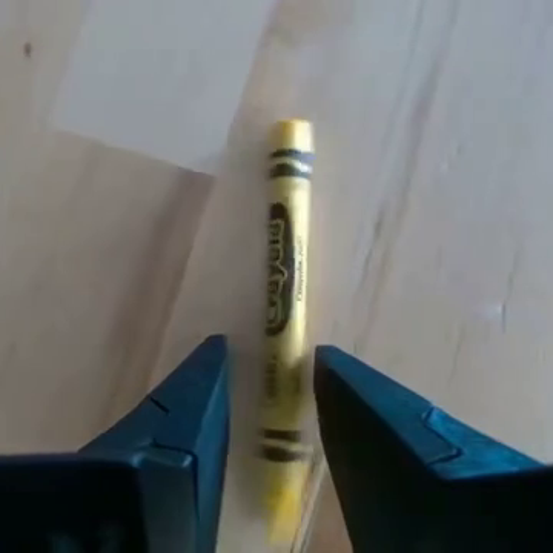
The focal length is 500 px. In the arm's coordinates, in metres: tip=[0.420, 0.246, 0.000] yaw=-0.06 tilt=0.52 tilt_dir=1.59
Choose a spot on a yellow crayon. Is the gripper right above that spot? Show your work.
Yellow crayon: pixel (283, 450)
Spot straight below the gripper: (285, 362)
Error right in the image ≈ 0.000 m
Error up in the image ≈ -0.019 m
Image right, in the arm's axes = (cos(yaw), sin(yaw)) = (cos(-0.06), sin(-0.06)) = (0.998, -0.060)
Image up, in the arm's axes = (-sin(yaw), cos(yaw)) = (0.060, 0.998)
Move = error right * image right + error up * image up = 0.000 * (0.998, -0.060) + (-0.019) * (0.060, 0.998) = (-0.001, -0.019) m
Goal = tip + move = (0.420, 0.246) + (-0.001, -0.019) = (0.419, 0.227) m
Length of the move = sqrt((-0.001)^2 + (-0.019)^2) = 0.019 m
Lined up (within 0.02 m)? 0.019 < 0.02, so yes
